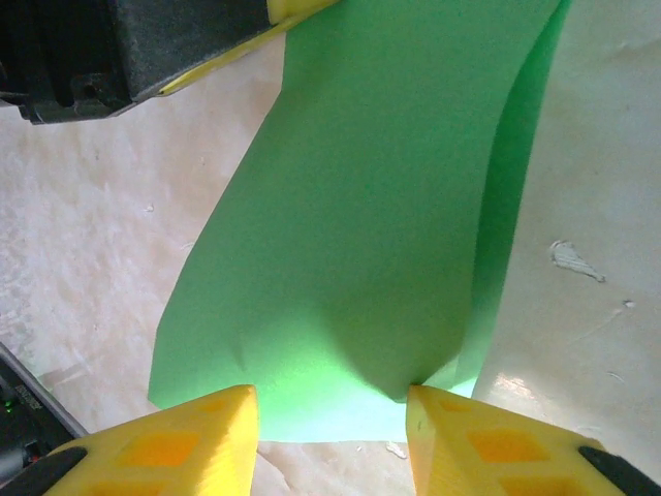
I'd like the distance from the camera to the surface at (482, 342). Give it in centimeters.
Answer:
10.9cm
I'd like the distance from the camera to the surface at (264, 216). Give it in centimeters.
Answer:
14.1cm
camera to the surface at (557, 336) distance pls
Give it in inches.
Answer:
3.9in
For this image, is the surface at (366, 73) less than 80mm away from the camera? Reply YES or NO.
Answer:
NO
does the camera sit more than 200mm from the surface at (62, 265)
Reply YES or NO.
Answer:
YES
